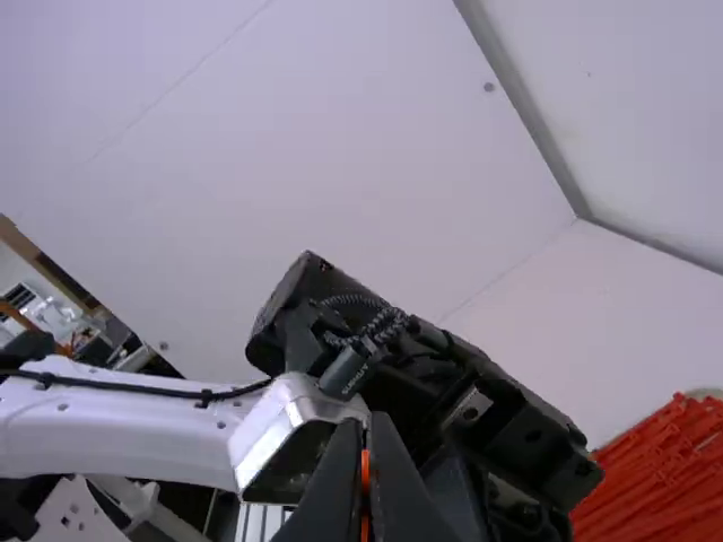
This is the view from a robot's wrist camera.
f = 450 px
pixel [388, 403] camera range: 181 mm
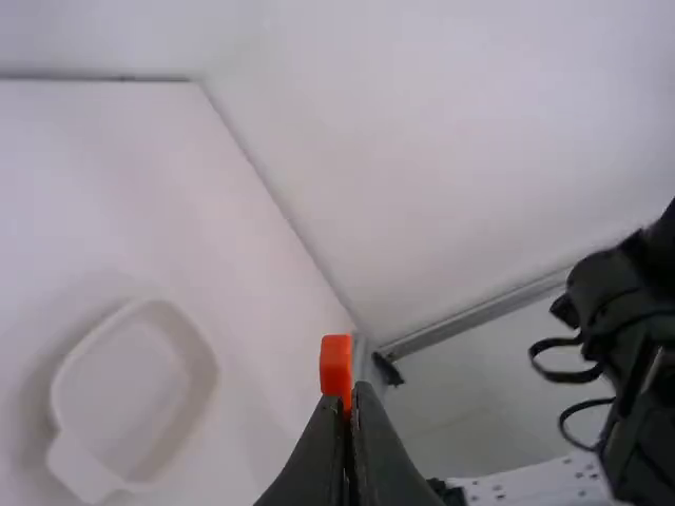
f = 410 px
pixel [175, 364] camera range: 482 mm
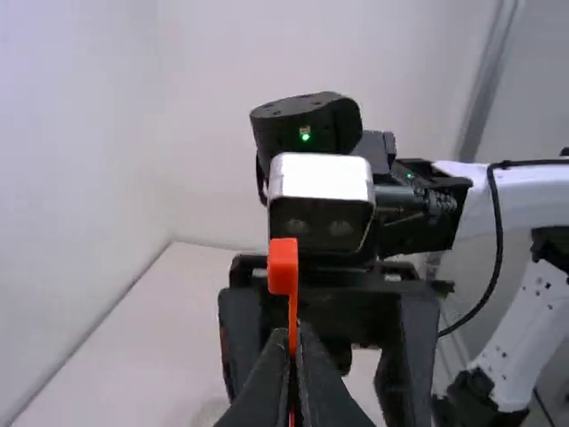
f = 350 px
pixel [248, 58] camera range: 843 mm
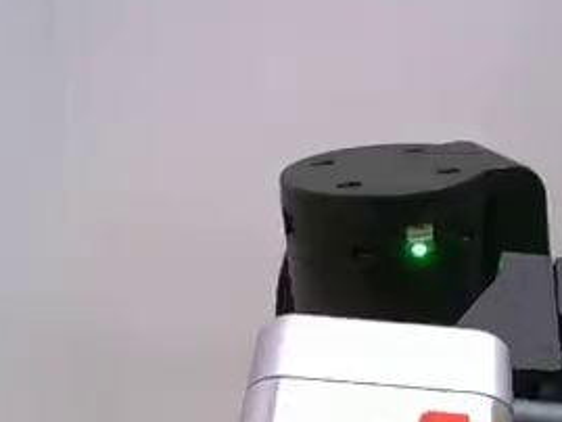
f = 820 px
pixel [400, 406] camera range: 121 mm
